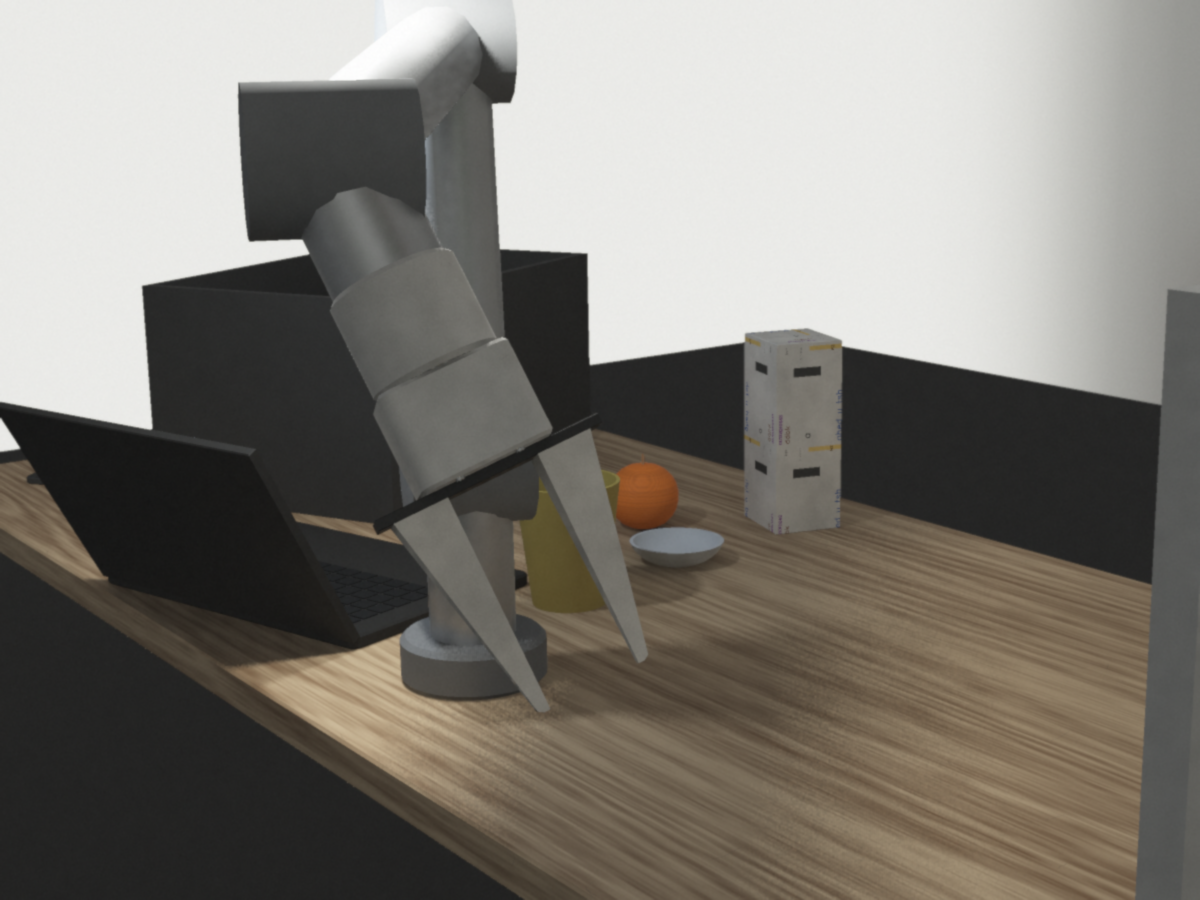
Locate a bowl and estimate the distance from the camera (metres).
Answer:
(676,546), 1.671 metres

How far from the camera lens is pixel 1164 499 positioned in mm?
646

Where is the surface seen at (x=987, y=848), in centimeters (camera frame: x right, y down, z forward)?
(22.5, 23.2, 106.5)

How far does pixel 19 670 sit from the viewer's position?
404.4 cm

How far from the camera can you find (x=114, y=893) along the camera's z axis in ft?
9.80

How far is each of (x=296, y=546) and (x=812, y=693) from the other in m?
0.40

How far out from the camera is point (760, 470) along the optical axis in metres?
1.75

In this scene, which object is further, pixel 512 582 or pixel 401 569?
pixel 401 569

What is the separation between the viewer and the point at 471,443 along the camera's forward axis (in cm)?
92.1

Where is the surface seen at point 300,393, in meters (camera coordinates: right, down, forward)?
(-0.294, -0.056, 1.798)

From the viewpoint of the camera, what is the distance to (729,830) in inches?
43.11

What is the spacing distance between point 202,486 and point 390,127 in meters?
0.53

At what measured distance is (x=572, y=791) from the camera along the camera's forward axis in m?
1.16

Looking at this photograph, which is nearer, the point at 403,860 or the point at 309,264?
the point at 309,264

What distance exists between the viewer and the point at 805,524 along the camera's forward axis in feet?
5.68

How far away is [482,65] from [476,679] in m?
0.43

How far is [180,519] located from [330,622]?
0.15 metres

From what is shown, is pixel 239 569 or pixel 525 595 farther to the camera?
pixel 525 595

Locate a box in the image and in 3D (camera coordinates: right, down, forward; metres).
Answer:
[793,430], at (0.180, -0.018, 1.707)
